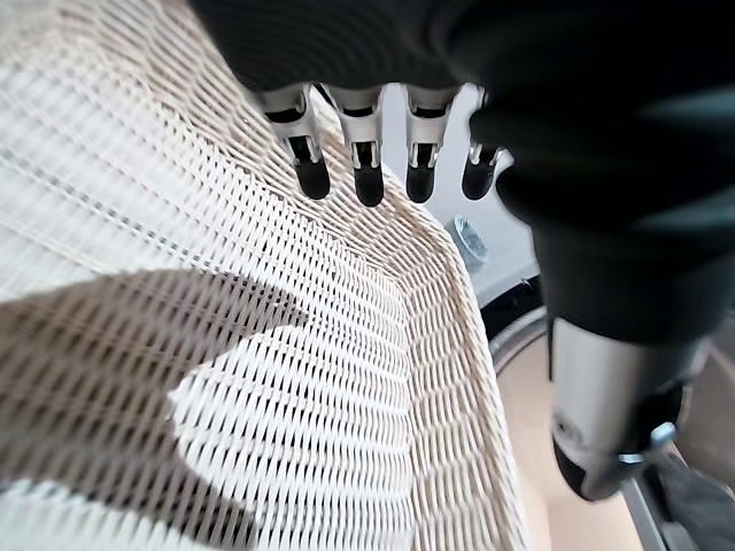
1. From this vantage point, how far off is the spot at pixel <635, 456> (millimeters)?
The spot at pixel <635, 456> sits about 74 millimeters away.
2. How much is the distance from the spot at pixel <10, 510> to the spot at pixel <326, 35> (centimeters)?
Approximately 15.1 centimeters.
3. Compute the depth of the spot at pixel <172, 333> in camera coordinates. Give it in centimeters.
15.9 centimeters, roughly.
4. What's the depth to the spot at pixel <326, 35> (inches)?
Close to 2.5 inches.
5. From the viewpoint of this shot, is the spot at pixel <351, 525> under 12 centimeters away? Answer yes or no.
no
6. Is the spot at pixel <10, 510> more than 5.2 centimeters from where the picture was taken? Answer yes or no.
yes
